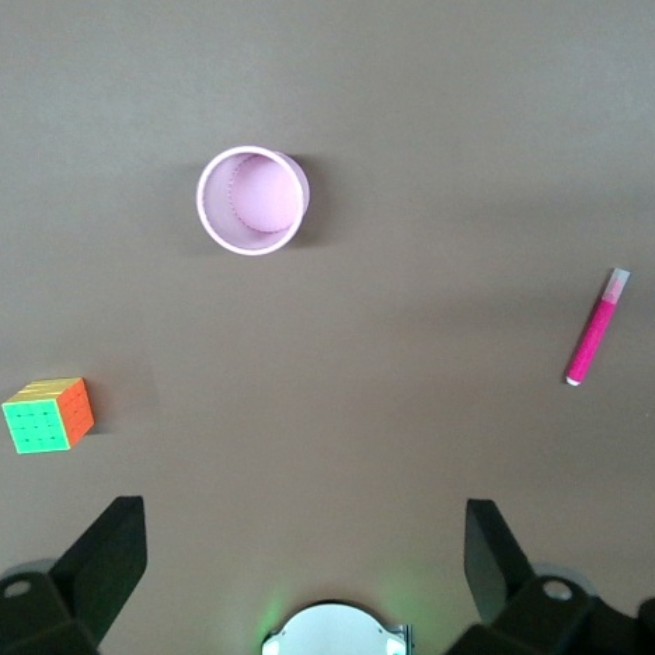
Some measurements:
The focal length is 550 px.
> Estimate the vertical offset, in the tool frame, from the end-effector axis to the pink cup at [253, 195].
Shift 15.9 centimetres up.
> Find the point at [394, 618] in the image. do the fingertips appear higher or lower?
The fingertips are higher in the image.
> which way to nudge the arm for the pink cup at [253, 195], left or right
Left, no doubt.
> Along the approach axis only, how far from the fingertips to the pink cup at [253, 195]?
Close to 39.2 centimetres.
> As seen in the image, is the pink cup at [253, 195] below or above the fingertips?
In the image, the pink cup at [253, 195] is above the fingertips.
